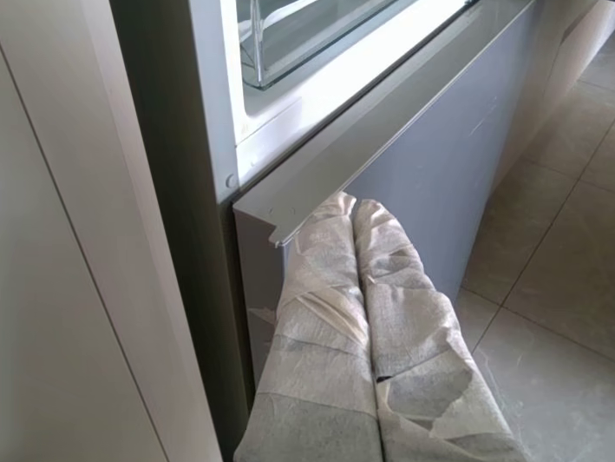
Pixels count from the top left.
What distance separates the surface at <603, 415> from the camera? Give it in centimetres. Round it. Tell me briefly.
118 centimeters.
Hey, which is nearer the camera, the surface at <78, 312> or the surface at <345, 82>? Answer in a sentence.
That's the surface at <78, 312>.
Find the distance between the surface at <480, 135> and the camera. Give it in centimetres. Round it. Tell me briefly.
Roughly 79 centimeters from the viewpoint.
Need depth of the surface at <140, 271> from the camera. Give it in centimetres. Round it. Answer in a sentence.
The camera is 42 centimeters from the surface at <140, 271>.
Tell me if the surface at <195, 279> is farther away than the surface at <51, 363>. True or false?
true
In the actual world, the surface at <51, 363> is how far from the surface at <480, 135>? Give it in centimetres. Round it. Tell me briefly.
Around 62 centimeters, point to point.
